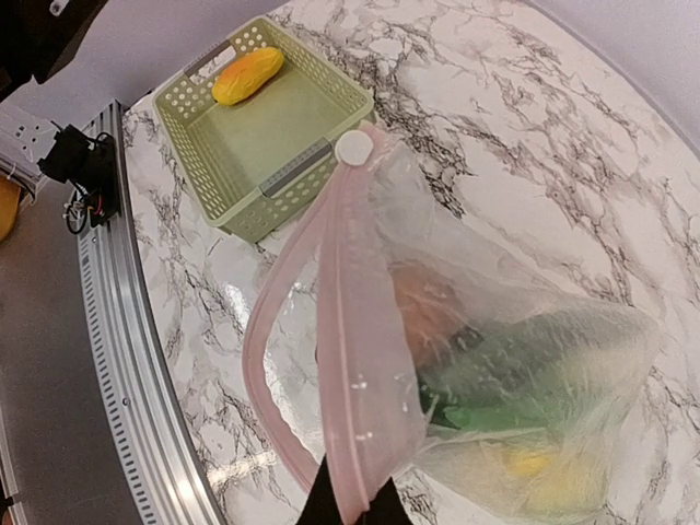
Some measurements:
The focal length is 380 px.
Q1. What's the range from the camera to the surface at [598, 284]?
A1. Around 31.3 cm.

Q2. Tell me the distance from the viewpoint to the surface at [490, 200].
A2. Around 37.3 cm.

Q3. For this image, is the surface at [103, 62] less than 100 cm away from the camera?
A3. Yes.

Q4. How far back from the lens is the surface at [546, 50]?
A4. Around 41.1 cm.

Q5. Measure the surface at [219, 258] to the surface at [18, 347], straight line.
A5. Around 51.7 cm.

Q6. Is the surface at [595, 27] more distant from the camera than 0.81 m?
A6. No.

